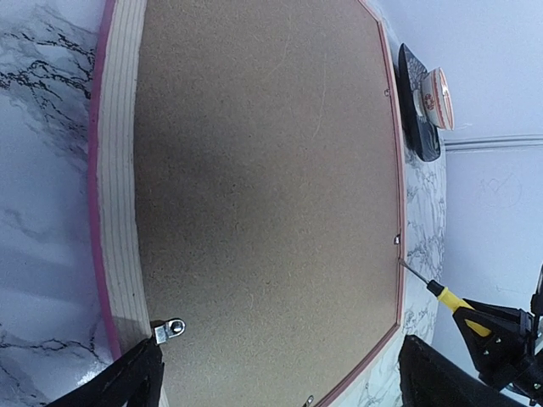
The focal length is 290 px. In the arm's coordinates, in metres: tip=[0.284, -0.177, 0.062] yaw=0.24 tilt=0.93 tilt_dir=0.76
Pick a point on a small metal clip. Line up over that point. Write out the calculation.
Small metal clip: pixel (172, 328)
Going straight down, the gripper lands at: (204, 323)
Error right in the image ≈ -0.017 m
Error up in the image ≈ 0.002 m
Image right, in the arm's axes = (cos(yaw), sin(yaw)) = (cos(0.24), sin(0.24)) = (0.971, 0.238)
Image up, in the arm's axes = (-sin(yaw), cos(yaw)) = (-0.238, 0.971)
Move = error right × image right + error up × image up = -0.017 × (0.971, 0.238) + 0.002 × (-0.238, 0.971) = (-0.017, -0.002) m
New position = tip + move = (0.284, -0.177) + (-0.017, -0.002) = (0.267, -0.179) m
Length of the move = √((-0.017)² + (-0.002)²) = 0.017 m
Already lined up (within 0.02 m)? 0.017 < 0.02, so yes
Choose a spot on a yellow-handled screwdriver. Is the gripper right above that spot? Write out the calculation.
Yellow-handled screwdriver: pixel (444, 296)
Going straight down, the gripper lands at: (204, 323)
Error right in the image ≈ 0.264 m
Error up in the image ≈ -0.054 m, ignoring height (the point only appears above the landing spot because of the viewpoint)
Image right, in the arm's axes = (cos(yaw), sin(yaw)) = (cos(0.24), sin(0.24)) = (0.971, 0.238)
Image up, in the arm's axes = (-sin(yaw), cos(yaw)) = (-0.238, 0.971)
Move = error right × image right + error up × image up = 0.264 × (0.971, 0.238) + (-0.054) × (-0.238, 0.971) = (0.269, 0.010) m
New position = tip + move = (0.284, -0.177) + (0.269, 0.010) = (0.553, -0.167) m
Length of the move = √(0.269² + 0.010²) = 0.269 m
Lined up (within 0.02 m)? 0.269 ≥ 0.02, so no
